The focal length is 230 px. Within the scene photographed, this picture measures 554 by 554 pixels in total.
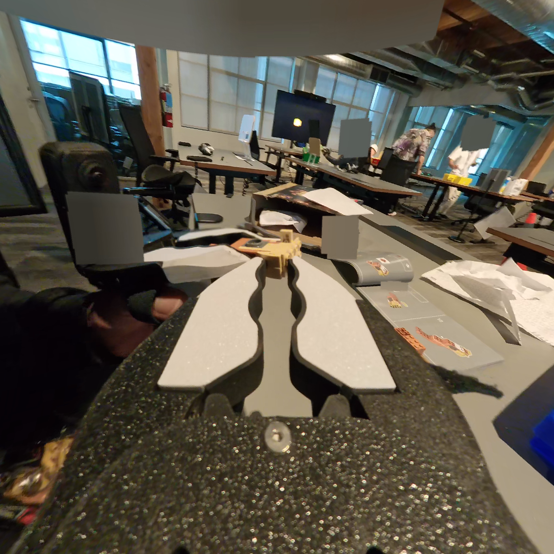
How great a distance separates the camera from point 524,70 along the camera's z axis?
471.8cm

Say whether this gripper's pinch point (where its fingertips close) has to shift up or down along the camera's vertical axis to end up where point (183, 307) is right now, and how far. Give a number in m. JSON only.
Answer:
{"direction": "down", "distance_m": 0.021}

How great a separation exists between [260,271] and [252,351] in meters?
0.053

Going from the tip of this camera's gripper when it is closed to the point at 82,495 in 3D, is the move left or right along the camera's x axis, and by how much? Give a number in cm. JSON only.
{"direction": "left", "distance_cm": 3.7}

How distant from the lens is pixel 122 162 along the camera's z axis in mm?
3726

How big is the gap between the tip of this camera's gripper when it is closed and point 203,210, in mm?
590

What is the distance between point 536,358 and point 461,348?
0.400 feet

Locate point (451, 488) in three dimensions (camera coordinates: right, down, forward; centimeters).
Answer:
(3.2, 3.9, 4.3)

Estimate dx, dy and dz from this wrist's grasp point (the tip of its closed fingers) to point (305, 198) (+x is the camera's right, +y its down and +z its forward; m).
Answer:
(0.077, -0.207, 0.494)

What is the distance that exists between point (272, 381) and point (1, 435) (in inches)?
8.17

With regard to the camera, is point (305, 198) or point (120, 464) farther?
point (305, 198)

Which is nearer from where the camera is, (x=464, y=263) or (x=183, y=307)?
(x=183, y=307)

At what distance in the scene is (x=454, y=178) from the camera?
3996 mm

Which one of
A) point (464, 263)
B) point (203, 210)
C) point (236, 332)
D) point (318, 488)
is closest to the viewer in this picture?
point (318, 488)

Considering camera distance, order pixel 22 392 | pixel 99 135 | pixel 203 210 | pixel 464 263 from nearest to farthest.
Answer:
1. pixel 22 392
2. pixel 464 263
3. pixel 203 210
4. pixel 99 135

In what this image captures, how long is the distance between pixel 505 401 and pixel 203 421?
1.210 ft

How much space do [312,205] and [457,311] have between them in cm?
37.8

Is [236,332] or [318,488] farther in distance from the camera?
[236,332]

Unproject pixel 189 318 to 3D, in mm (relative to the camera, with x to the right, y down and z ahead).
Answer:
(-32, 15, 85)

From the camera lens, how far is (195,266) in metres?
0.144

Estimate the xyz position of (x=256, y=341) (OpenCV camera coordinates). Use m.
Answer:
(-0.007, 0.021, 0.076)

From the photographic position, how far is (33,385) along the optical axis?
190 mm

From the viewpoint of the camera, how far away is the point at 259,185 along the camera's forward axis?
4.580 meters

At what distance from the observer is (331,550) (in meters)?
0.037

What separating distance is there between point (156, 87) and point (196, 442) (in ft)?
10.377

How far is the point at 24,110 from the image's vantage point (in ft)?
8.408

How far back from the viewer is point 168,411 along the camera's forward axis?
0.057 meters
